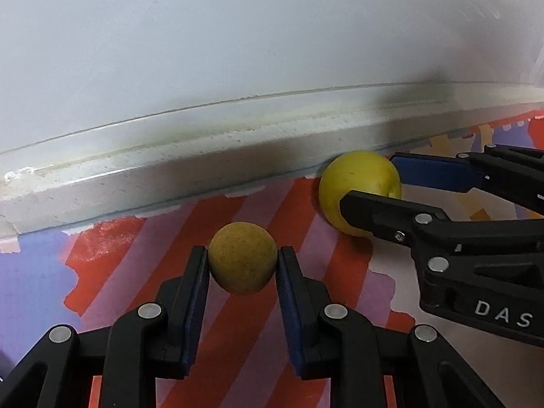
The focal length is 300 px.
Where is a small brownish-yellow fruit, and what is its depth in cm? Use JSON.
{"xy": [242, 258], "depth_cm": 10.6}
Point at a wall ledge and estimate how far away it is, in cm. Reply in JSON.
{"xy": [157, 174], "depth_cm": 15.5}
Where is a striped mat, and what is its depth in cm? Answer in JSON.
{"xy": [226, 341], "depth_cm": 13.2}
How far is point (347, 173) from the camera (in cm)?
15.6
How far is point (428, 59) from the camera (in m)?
0.172
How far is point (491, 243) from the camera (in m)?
0.076
